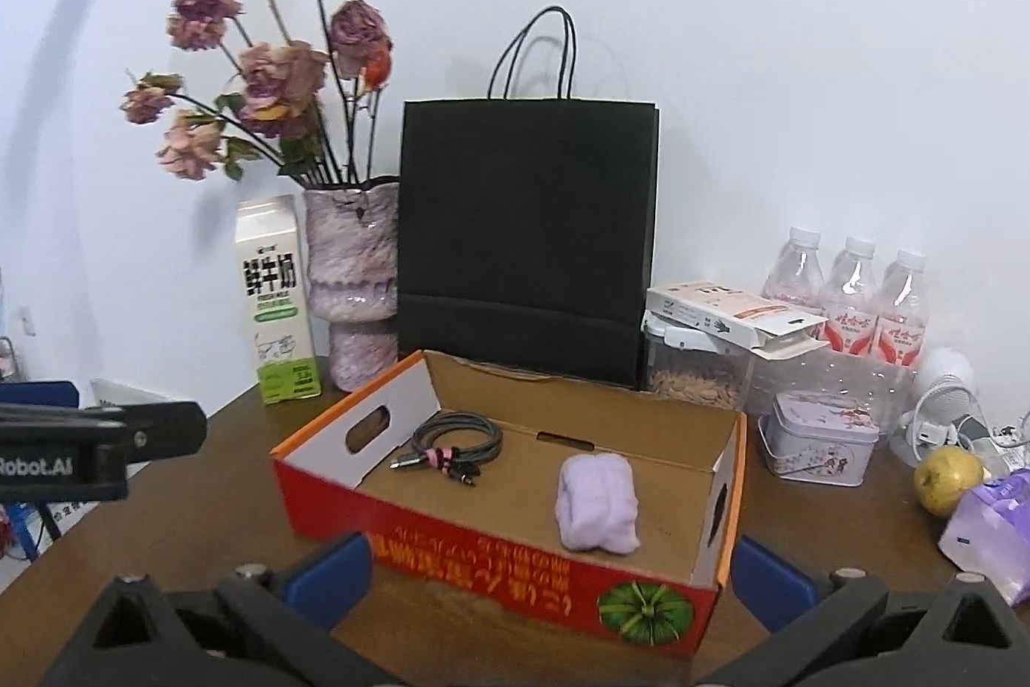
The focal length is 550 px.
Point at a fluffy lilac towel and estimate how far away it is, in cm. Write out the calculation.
Position in the image: (595, 499)
Edges: (555, 504), (636, 504)
Apparent size = 636 - 555 = 81 px
Actual size ~ 6.2 cm
Distance = focal length * actual size / apparent size = 550 * 6.2 / 81 = 42.1 cm
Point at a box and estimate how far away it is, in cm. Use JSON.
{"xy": [487, 539], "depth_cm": 32.1}
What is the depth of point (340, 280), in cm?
54.2
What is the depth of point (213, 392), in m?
0.857
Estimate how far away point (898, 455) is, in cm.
53.9
